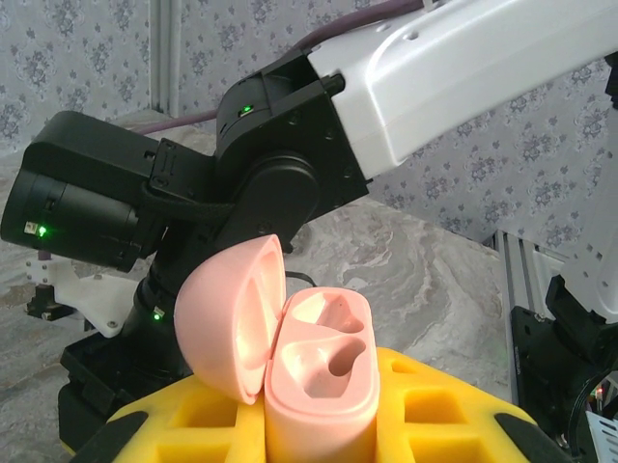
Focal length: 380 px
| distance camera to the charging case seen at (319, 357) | 73 mm. |
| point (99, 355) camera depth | 221 mm. |
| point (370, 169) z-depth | 181 mm. |
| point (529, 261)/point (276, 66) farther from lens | Point (529, 261). |
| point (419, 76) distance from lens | 163 mm. |
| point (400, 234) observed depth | 613 mm. |
